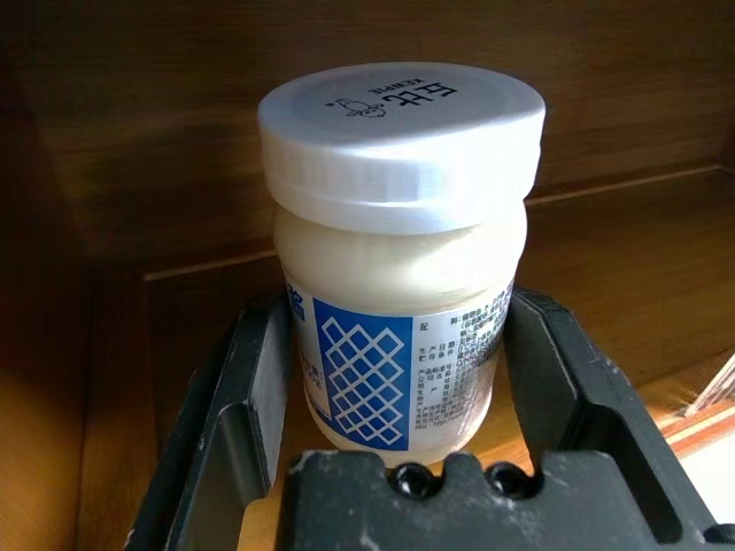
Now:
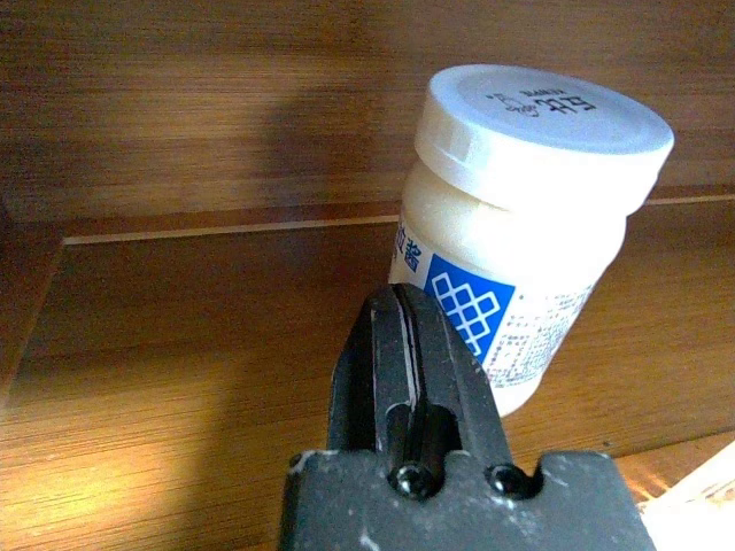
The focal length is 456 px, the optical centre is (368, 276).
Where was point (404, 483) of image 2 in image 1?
on the gripper
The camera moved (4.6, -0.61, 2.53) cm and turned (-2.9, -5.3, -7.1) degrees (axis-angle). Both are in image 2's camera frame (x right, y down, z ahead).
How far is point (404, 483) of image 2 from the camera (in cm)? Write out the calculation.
Same point in image 1: it moves with the camera, so can't triangulate
Depth: about 5.8 cm
